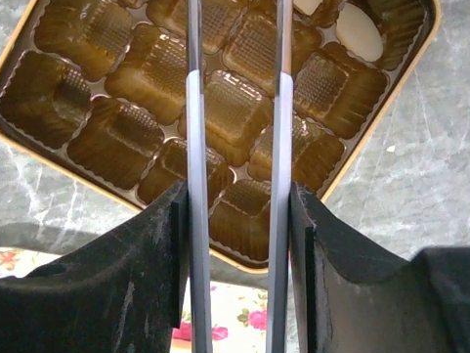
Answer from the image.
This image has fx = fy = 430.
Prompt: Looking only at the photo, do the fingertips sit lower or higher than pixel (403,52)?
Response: lower

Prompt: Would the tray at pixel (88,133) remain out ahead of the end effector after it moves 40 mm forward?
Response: yes

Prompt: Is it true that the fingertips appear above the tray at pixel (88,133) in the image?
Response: no

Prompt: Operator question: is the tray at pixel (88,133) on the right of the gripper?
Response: no

